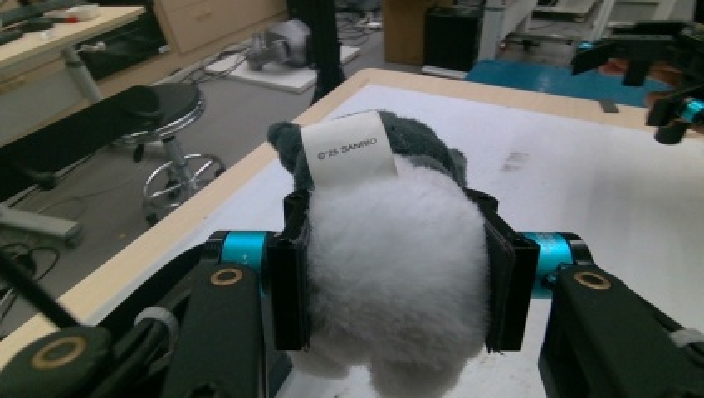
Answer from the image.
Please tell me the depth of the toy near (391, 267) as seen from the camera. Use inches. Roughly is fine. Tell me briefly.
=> The toy near (391, 267) sits 3 in from the camera.
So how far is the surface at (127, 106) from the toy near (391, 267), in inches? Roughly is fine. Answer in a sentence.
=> The straight-line distance between the surface at (127, 106) and the toy near (391, 267) is 9 in.
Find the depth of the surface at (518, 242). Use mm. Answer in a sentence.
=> The estimated depth of the surface at (518, 242) from the camera is 76 mm.
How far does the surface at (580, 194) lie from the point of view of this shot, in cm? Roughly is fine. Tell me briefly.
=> The surface at (580, 194) is at a depth of 40 cm.
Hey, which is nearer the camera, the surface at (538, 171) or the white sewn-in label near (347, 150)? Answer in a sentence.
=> Looking at the surface at (538, 171) and the white sewn-in label near (347, 150), the camera sits closer to the white sewn-in label near (347, 150).
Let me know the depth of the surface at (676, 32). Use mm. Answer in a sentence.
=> From the viewpoint of this photo, the surface at (676, 32) is 330 mm away.
